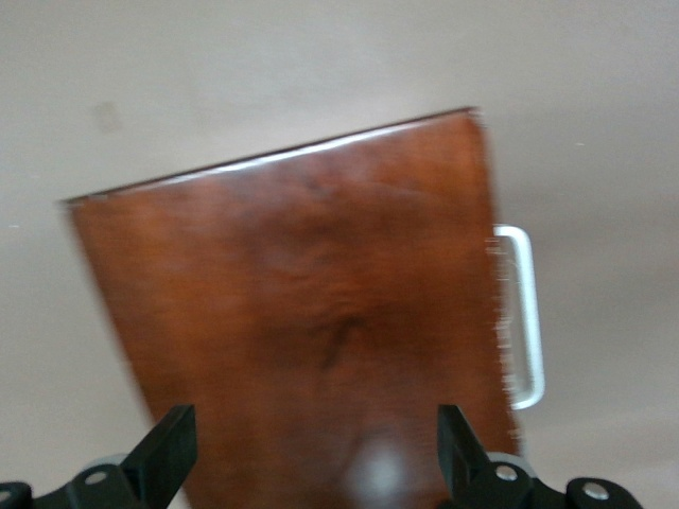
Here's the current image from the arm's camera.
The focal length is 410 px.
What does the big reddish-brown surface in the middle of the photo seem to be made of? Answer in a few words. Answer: Polished or varnished wood
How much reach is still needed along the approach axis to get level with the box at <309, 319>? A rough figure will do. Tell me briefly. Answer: 11 cm or so.
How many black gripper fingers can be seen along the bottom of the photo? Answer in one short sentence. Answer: There are two black gripper fingers.
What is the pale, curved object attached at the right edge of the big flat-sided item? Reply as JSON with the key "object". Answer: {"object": "handle"}
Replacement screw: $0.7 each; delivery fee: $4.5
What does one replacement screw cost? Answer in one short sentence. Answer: One replacement screw costs $0.7.
